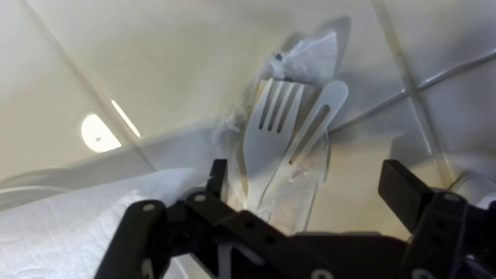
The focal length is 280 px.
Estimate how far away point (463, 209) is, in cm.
10.8
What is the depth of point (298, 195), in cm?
18.2
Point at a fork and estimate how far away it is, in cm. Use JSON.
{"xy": [267, 138], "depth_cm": 17.0}
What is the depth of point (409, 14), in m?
0.143
